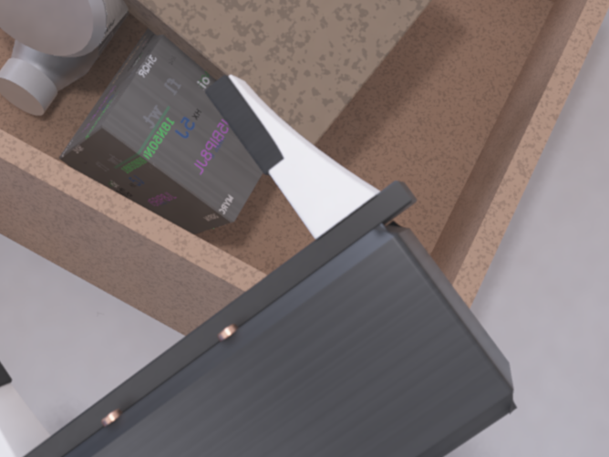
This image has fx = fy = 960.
I'm trying to figure out if the surface at (170,217) or the surface at (471,294) is closer to the camera. Which?
Answer:
surface at (471,294)
I'm trying to figure out if the surface at (203,386) or the surface at (172,67) is closer to the camera. Which?
Answer:
surface at (203,386)
I'm trying to figure out if the surface at (519,154) or the surface at (35,448) is closer to the camera. Which?
Answer:
surface at (35,448)
